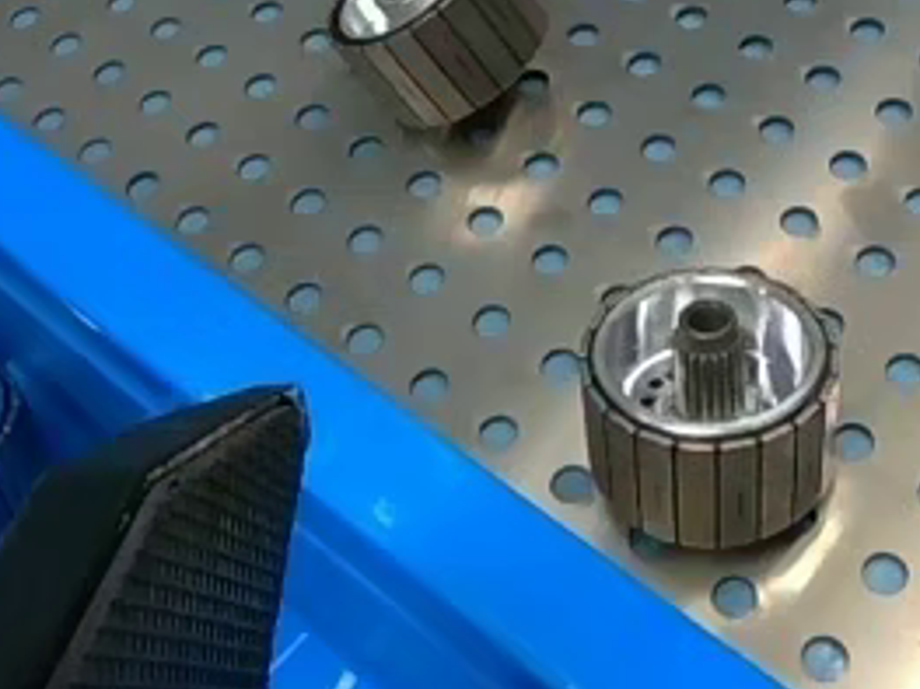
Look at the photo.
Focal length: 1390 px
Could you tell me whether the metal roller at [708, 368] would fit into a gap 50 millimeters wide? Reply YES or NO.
YES
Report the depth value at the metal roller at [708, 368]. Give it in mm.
Looking through the camera, the metal roller at [708, 368] is about 199 millimeters away.
